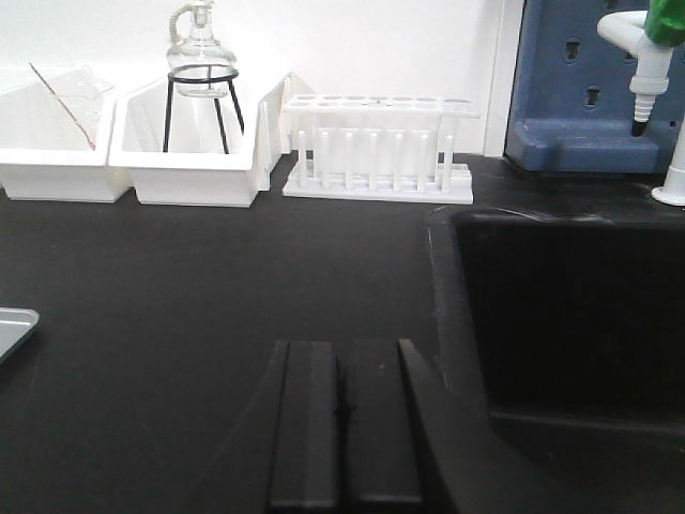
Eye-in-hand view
camera-to-blue panel near [566, 86] distance (centimetres): 68
the spot at pixel [374, 453] or the spot at pixel [496, 43] in front: spot at pixel [374, 453]
the blue panel near [566, 86] distance from the dark sink basin near [566, 321] (centimetres): 30
3D distance between the spot at pixel [434, 410] and the spot at pixel [336, 455] (centimetres): 2
the spot at pixel [336, 455] depth (centimetres): 8
the dark sink basin near [566, 321] distance from viewpoint (centimetres): 59
